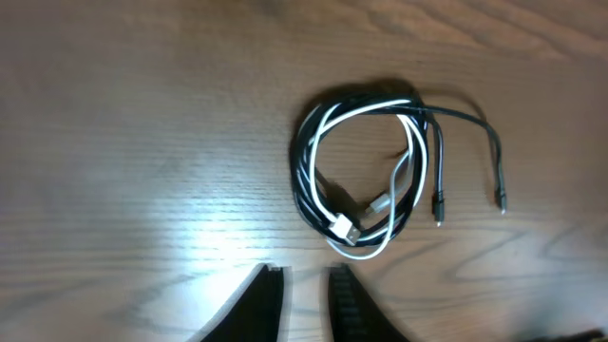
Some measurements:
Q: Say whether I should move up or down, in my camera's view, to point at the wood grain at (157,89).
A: up
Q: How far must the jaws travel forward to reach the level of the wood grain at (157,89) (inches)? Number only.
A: 4.6
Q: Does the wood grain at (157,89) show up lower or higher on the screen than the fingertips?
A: higher
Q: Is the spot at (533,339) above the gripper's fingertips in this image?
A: no
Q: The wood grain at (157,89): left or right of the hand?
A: left
